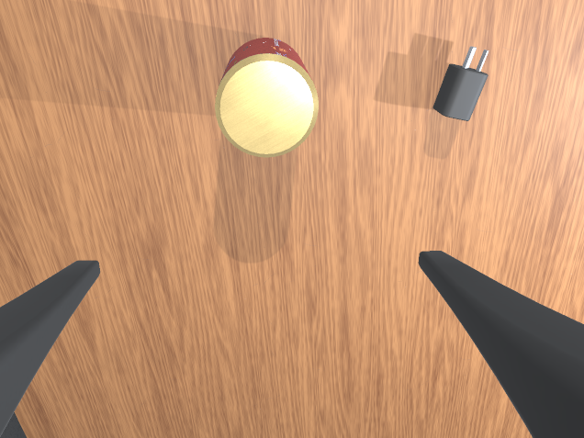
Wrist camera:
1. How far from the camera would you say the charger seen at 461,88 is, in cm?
About 40.0 centimetres.
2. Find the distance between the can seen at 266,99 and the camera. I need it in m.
The camera is 0.318 metres from the can seen at 266,99.
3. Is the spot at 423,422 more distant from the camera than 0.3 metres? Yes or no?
Yes.
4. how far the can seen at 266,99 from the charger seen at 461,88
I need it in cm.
Looks like 18.4 centimetres.
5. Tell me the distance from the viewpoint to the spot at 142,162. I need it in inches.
I'd say 17.6 inches.
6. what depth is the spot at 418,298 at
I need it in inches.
That's 21.5 inches.
